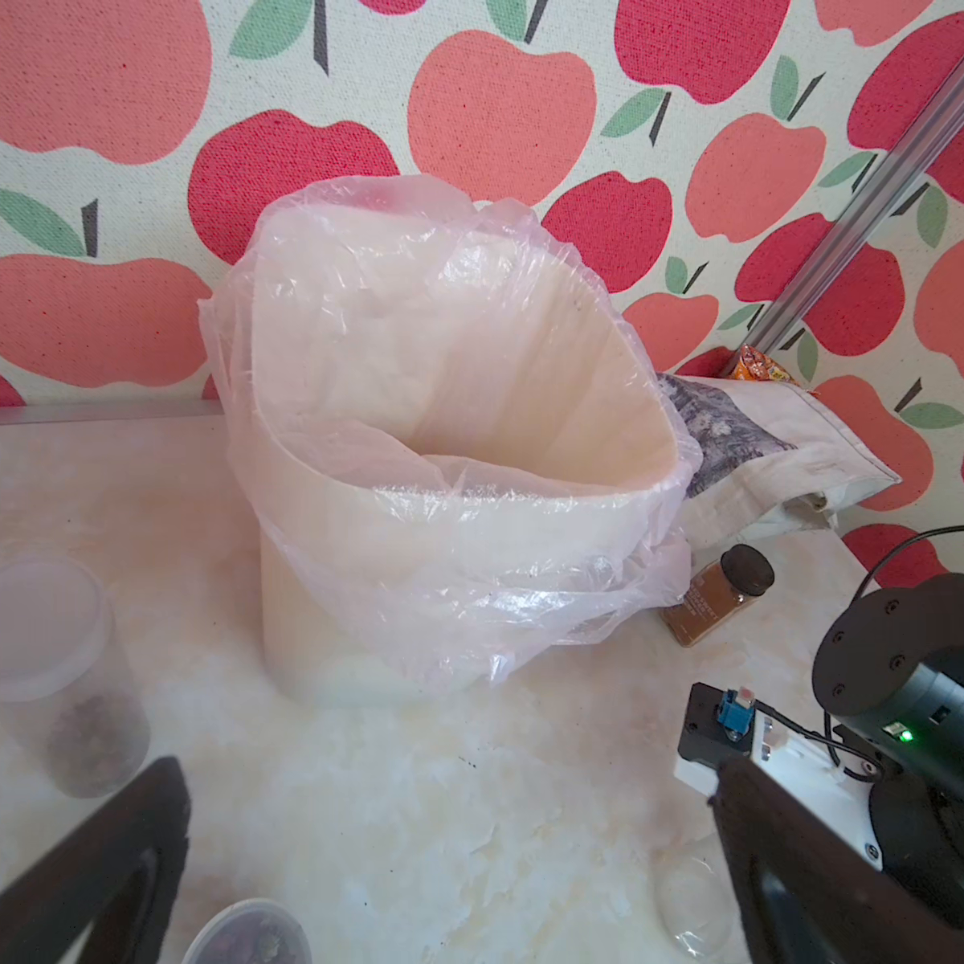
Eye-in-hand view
Along the gripper's pointing direction, the lid near (26,637) lies ahead of the fingertips by 10 cm.
With the gripper as reference, the lid near (26,637) sits to the left.
